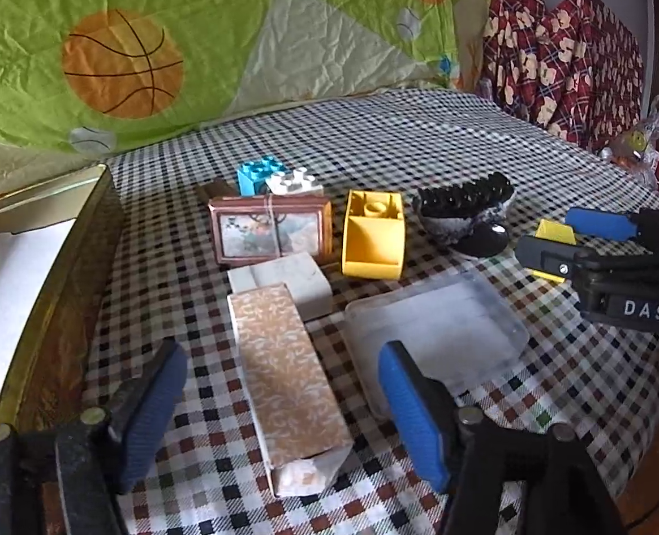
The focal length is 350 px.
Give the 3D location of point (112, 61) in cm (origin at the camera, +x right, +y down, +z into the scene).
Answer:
(-25.5, -25.4, 30.5)

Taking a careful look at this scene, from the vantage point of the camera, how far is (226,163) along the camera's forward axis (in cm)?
34.9

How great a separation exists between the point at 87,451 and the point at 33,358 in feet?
0.29

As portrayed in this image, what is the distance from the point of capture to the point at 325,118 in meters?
0.46

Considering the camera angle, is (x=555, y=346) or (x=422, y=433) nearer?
(x=422, y=433)

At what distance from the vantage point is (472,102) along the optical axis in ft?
1.76

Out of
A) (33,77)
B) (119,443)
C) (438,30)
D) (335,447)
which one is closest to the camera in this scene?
(119,443)

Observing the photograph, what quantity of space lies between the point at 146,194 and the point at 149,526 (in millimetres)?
298

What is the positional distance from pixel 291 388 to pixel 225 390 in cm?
5.7

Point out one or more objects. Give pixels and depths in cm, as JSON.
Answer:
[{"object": "tall patterned carton", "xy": [287, 379], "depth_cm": 10.8}]

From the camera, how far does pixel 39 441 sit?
5.6 cm

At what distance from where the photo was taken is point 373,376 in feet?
0.47

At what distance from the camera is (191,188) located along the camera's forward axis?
31.0 cm

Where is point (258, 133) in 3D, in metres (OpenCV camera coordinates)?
(-0.089, -0.174, 0.417)

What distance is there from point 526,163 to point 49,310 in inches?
17.92

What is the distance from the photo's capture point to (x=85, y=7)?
9.51 inches

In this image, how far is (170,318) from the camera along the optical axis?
0.586 ft

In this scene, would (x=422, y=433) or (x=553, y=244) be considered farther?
(x=553, y=244)
